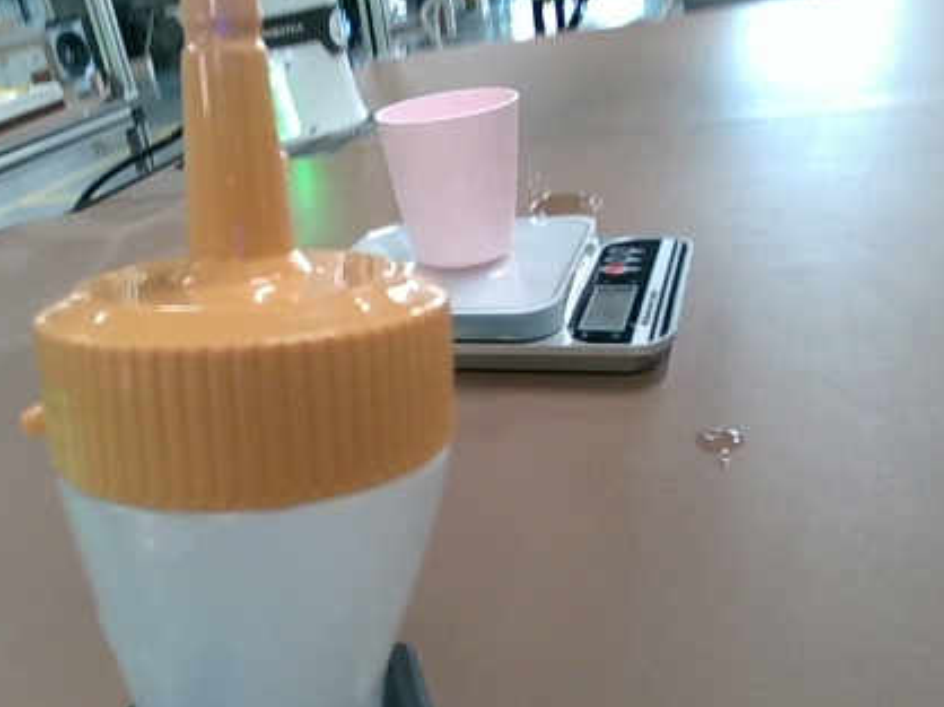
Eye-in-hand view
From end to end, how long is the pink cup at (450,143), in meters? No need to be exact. 0.10 m.
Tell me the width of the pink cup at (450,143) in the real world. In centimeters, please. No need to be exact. 6 cm.
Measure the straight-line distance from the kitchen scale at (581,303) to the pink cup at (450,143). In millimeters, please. 104 mm.
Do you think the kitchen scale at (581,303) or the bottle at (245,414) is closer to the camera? The bottle.
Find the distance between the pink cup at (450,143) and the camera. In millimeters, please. 430 mm.
